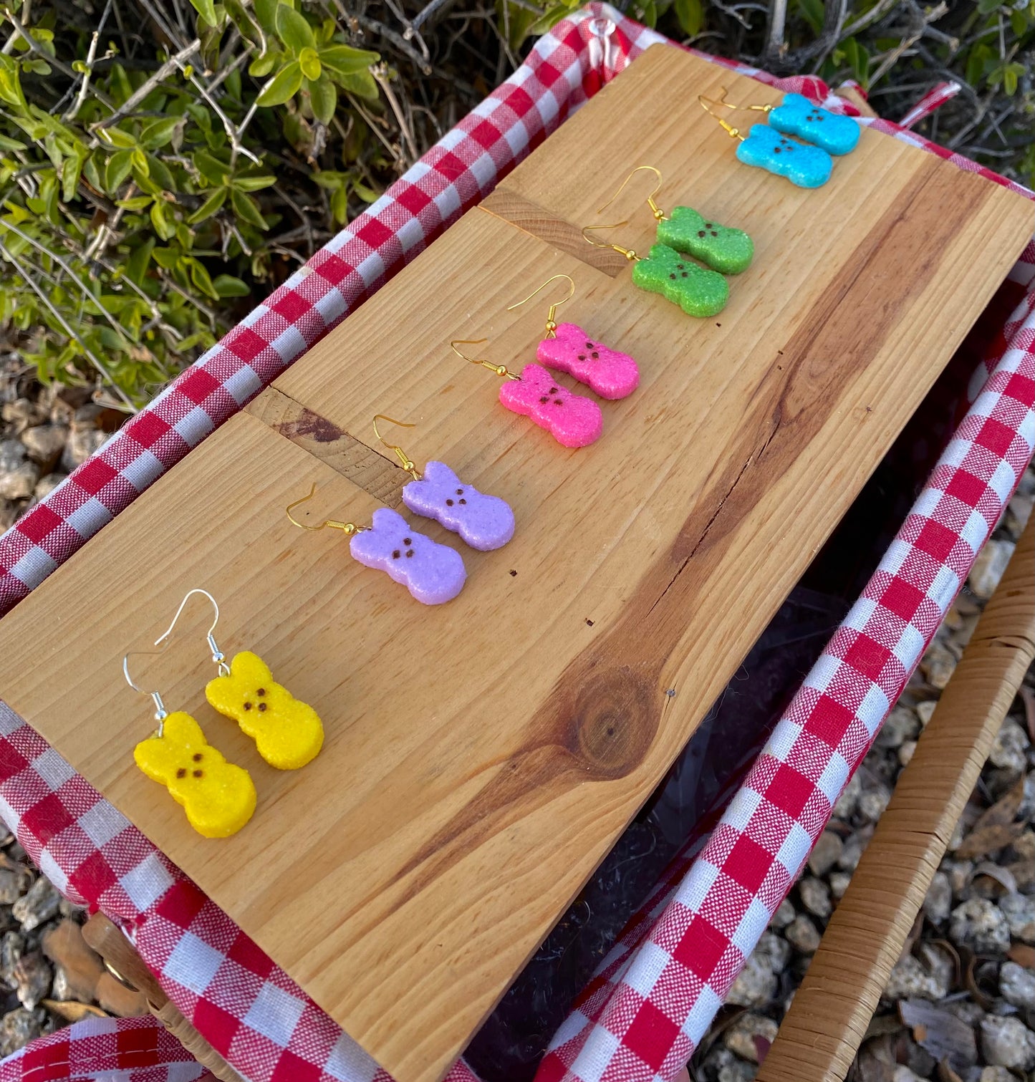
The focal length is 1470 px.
Input: Work out how far the bunny-shaped earring charm at (194,768) is from the camera's viewpoint.
(A) 29.0 cm
(B) 59.0 cm
Output: A
Input: What's the distance from my viewpoint to point (665,662)?
(A) 9.3 cm
(B) 5.0 cm
(C) 17.1 cm
(D) 31.5 cm
Output: D
Input: how far is it the blue bunny earring at (809,124) to the bunny-shaped earring charm at (194,768)
(A) 8.0 cm
(B) 22.6 cm
(C) 13.4 cm
Output: B
Input: Hey, which is nearer the camera, point (712,762) or point (399,330)?
(A) point (399,330)
(B) point (712,762)
Output: A
Input: What distance is the blue bunny earring at (809,124) from the camera at?
(A) 38.0 cm
(B) 19.2 cm
Output: A
Input: What distance is point (786,508) from the camera at?
(A) 22.6 cm
(B) 33.4 cm
(C) 15.3 cm
(D) 10.3 cm
Output: B
